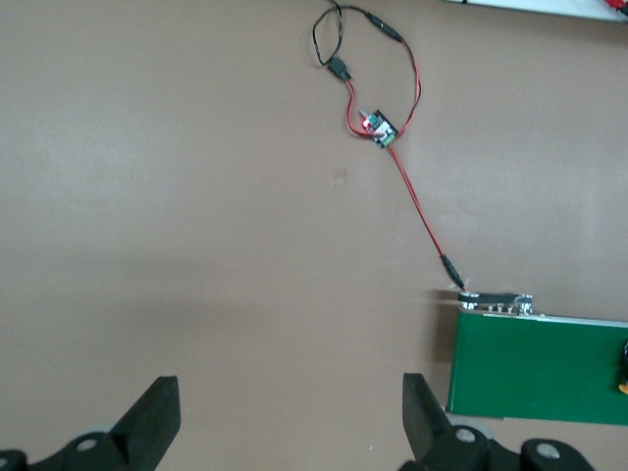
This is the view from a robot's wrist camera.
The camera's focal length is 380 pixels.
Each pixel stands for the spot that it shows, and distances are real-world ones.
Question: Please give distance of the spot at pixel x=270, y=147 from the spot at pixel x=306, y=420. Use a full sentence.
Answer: The direct distance between the spot at pixel x=270, y=147 and the spot at pixel x=306, y=420 works out to 0.437 metres.

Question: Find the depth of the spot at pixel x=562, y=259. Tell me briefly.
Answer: The depth of the spot at pixel x=562, y=259 is 0.604 metres.

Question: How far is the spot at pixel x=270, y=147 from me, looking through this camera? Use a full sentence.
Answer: The camera is separated from the spot at pixel x=270, y=147 by 0.578 metres.

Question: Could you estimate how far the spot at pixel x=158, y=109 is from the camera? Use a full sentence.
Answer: Measured from the camera, the spot at pixel x=158, y=109 is 0.569 metres away.

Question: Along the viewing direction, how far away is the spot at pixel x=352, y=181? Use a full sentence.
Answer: The image puts the spot at pixel x=352, y=181 at a depth of 0.586 metres.

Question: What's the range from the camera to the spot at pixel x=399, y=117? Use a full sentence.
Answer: Looking through the camera, the spot at pixel x=399, y=117 is about 0.580 metres away.

